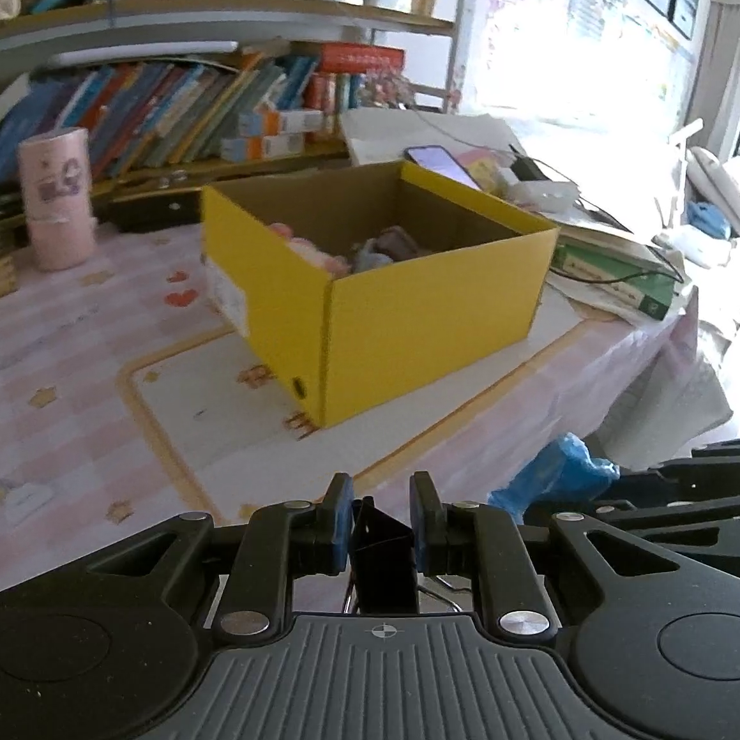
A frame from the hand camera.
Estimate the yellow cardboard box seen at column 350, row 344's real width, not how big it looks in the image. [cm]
approx. 29.0 cm
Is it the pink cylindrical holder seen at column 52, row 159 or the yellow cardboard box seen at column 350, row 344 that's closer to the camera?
the yellow cardboard box
